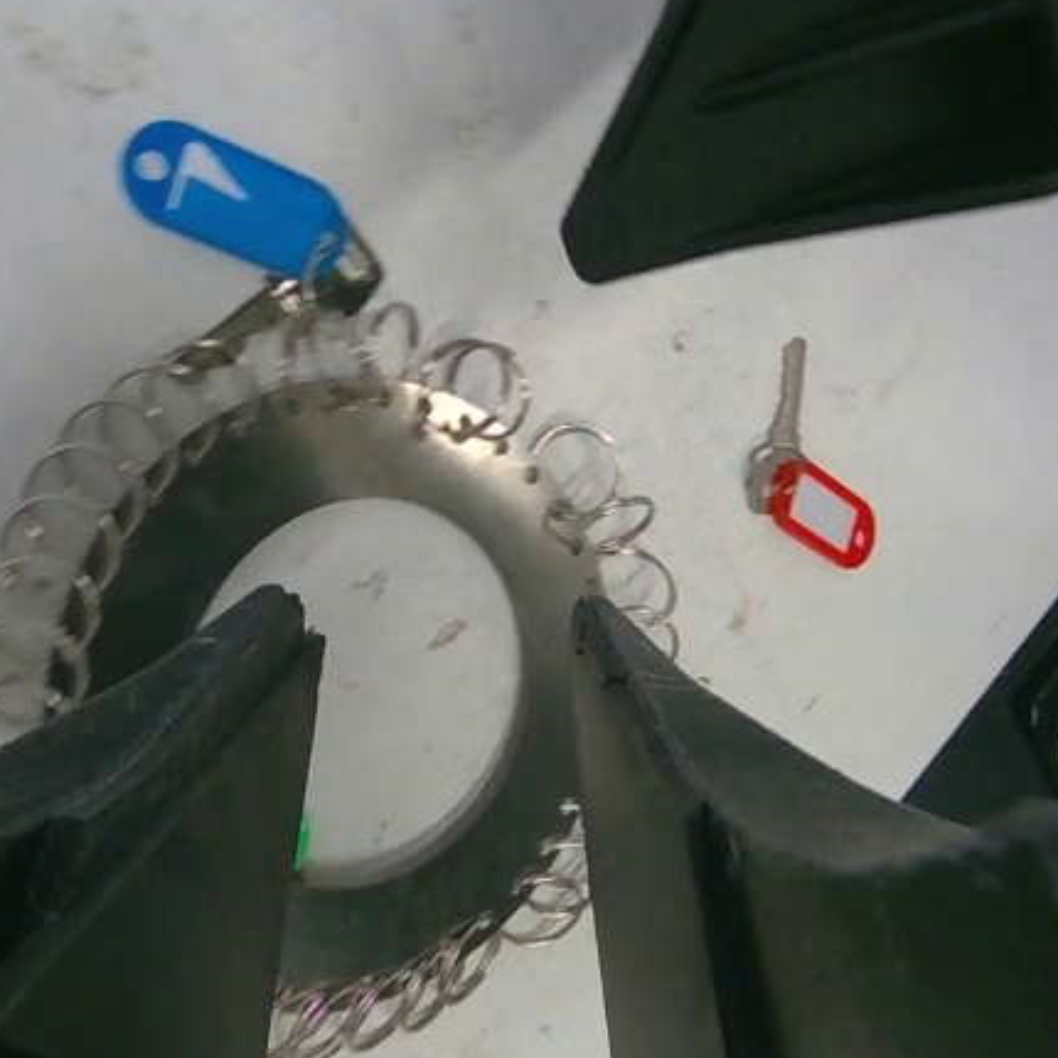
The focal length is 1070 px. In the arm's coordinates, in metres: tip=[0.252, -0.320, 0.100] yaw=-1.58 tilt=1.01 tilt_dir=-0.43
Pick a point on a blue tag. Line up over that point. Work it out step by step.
Blue tag: pixel (212, 193)
Where the gripper would land: (221, 568)
Error right in the image ≈ -0.004 m
Error up in the image ≈ 0.077 m
Image right, in the arm's axes = (cos(yaw), sin(yaw)) = (cos(-1.58), sin(-1.58)) = (-0.009, -1.000)
Image up, in the arm's axes = (-sin(yaw), cos(yaw)) = (1.000, -0.009)
Move = error right × image right + error up × image up = -0.004 × (-0.009, -1.000) + 0.077 × (1.000, -0.009) = (0.077, 0.003) m
Target = tip + move = (0.252, -0.320) + (0.077, 0.003) = (0.329, -0.317) m
Length of the move = √(0.077² + 0.003²) = 0.077 m
Lined up already (within 0.02 m)? 0.077 ≥ 0.02, so no
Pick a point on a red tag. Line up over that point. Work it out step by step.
Red tag: pixel (820, 513)
Where the gripper would land: (221, 568)
Error right in the image ≈ 0.184 m
Error up in the image ≈ 0.011 m
Image right, in the arm's axes = (cos(yaw), sin(yaw)) = (cos(-1.58), sin(-1.58)) = (-0.009, -1.000)
Image up, in the arm's axes = (-sin(yaw), cos(yaw)) = (1.000, -0.009)
Move = error right × image right + error up × image up = 0.184 × (-0.009, -1.000) + 0.011 × (1.000, -0.009) = (0.009, -0.184) m
Target = tip + move = (0.252, -0.320) + (0.009, -0.184) = (0.261, -0.504) m
Length of the move = √(0.009² + (-0.184)²) = 0.184 m
Lined up already (within 0.02 m)? 0.184 ≥ 0.02, so no
